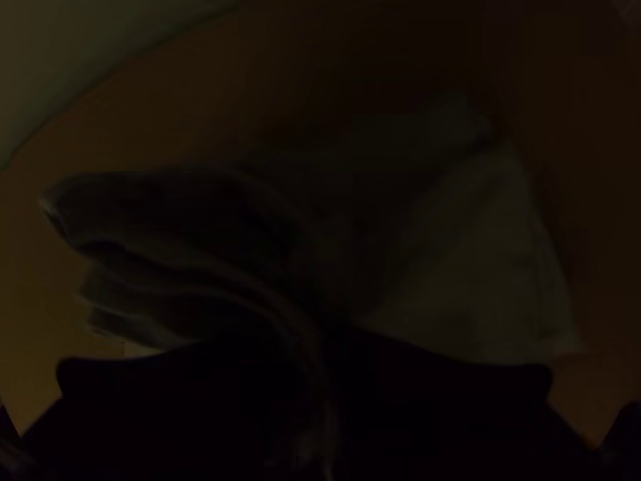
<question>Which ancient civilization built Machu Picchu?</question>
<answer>The Inca</answer>
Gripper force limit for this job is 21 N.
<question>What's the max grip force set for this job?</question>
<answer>21 N</answer>
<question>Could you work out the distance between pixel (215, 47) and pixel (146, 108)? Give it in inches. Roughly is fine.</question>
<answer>Best guess: 3 inches.</answer>
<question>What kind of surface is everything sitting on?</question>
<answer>A plain brownish-orange surface</answer>
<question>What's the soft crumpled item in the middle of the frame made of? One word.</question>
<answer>Fabric</answer>
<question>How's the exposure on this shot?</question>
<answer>It's badly underexposed, so most detail is lost in the dark.</answer>
